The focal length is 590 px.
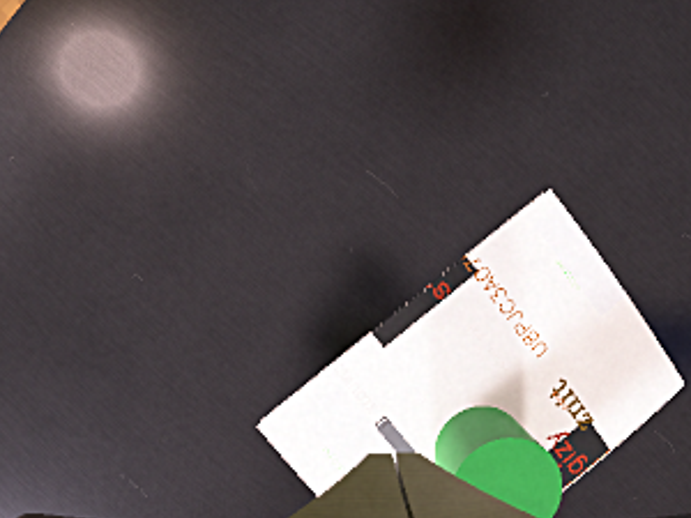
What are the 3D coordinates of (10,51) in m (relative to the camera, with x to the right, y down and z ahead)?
(-0.202, -0.132, 0.310)

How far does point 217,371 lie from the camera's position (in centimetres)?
29.9

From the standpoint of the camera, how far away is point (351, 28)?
30.2cm

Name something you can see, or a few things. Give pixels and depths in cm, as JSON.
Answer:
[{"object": "cylinder", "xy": [500, 459], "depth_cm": 22.0}, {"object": "book", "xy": [494, 348], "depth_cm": 28.1}]

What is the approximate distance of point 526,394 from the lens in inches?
11.01

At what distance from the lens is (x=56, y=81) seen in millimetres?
308

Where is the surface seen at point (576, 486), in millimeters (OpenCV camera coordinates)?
(127, 122, 289)

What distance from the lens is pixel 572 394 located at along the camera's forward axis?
27.9 cm

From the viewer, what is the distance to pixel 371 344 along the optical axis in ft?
0.929

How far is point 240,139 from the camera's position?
11.90 inches

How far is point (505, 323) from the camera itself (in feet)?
0.923
